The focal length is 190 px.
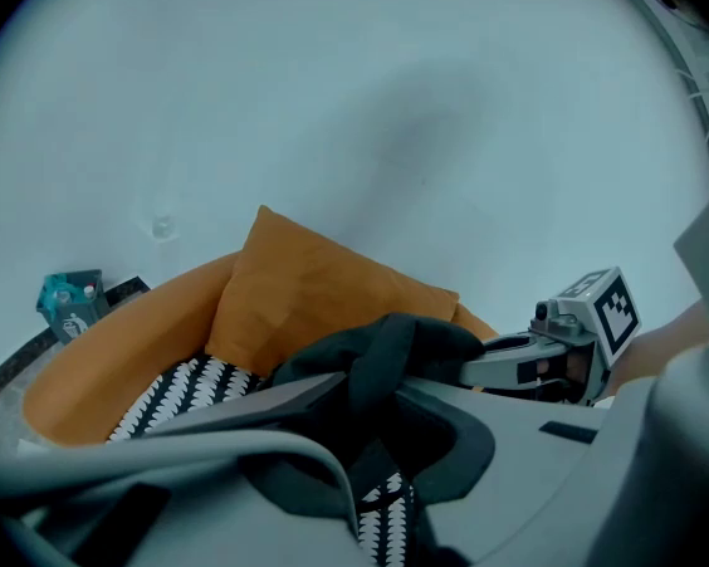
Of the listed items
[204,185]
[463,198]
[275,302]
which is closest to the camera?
[275,302]

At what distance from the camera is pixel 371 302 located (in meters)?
0.376

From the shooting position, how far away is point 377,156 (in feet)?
1.367

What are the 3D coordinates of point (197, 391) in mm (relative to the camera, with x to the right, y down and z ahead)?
(-326, 225, 299)

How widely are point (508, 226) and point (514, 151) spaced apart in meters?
0.209

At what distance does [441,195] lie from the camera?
42.4 centimetres

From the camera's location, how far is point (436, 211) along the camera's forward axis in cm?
43.8

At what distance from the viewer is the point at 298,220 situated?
1.634ft

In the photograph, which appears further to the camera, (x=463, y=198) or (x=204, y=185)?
(x=204, y=185)

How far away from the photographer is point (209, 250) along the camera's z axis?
1.896ft

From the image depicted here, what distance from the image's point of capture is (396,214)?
455mm

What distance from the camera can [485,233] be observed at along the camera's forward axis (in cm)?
43.3

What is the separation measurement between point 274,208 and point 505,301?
0.728 metres

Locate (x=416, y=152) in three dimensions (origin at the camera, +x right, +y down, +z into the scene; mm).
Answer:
(152, -323, 399)

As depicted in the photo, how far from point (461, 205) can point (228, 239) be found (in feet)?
2.298

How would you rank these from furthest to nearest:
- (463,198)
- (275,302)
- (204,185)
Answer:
(204,185)
(463,198)
(275,302)

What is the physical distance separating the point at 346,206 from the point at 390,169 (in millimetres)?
146

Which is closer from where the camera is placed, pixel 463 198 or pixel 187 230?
pixel 463 198

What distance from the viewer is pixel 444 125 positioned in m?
0.361

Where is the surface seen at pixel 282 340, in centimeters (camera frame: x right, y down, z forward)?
(-14.1, 11.1, 35.1)

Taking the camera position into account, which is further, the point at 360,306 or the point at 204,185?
the point at 204,185

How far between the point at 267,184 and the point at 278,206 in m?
0.075

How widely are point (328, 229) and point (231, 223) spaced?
32.5cm
